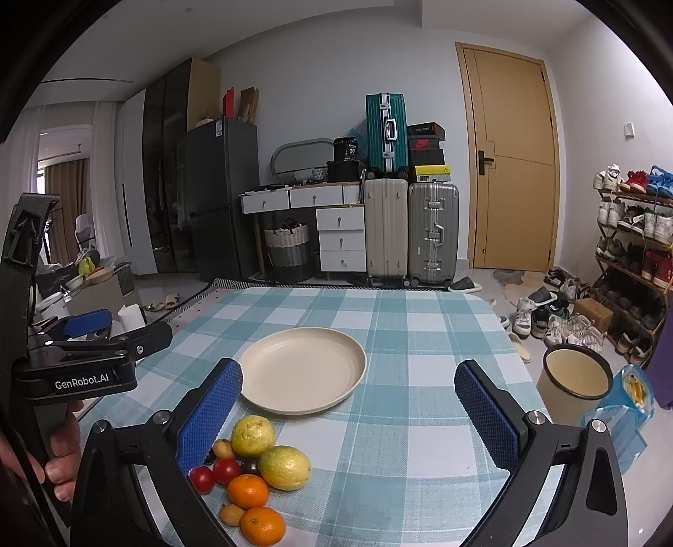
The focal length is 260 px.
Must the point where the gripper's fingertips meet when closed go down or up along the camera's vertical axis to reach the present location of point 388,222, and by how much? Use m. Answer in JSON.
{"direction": "up", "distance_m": 0.505}

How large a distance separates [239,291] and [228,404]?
67.5 cm

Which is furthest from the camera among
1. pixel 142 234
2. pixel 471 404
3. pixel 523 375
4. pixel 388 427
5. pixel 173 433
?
pixel 142 234

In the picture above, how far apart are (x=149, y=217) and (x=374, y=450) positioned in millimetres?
3154

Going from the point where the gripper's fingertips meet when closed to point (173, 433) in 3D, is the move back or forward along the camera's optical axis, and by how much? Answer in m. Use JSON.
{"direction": "back", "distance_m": 0.073}

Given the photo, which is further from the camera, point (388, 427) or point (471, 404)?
point (388, 427)

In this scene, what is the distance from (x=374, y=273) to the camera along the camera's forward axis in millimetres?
1895

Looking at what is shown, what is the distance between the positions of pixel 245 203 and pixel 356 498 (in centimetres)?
205.5

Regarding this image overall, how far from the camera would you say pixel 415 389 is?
0.334 m

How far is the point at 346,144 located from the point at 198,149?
1304 mm

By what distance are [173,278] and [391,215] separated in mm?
2340

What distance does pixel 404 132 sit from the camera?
5.004 feet

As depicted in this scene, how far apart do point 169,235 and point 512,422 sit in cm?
301.4

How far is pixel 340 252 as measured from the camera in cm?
189.1

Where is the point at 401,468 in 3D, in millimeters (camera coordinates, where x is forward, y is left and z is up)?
(219, -55, -185)

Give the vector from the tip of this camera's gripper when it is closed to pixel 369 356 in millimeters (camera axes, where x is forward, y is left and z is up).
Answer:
(283, -31, -70)

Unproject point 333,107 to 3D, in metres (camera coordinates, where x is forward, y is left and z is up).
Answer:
(1.879, 0.142, 1.625)

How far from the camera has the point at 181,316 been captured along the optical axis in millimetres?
1532

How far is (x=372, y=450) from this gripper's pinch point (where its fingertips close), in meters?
0.183

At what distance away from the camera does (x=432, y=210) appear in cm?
160.7

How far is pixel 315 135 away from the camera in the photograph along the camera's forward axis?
200.8cm

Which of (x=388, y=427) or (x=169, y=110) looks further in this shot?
(x=169, y=110)

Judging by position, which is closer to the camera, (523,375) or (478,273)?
(523,375)

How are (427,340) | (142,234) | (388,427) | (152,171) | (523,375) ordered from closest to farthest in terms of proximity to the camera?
1. (388,427)
2. (523,375)
3. (427,340)
4. (152,171)
5. (142,234)

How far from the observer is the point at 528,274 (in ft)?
6.483

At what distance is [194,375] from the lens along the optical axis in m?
0.363

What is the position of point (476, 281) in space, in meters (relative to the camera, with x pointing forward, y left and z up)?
(1.893, -1.013, 0.077)
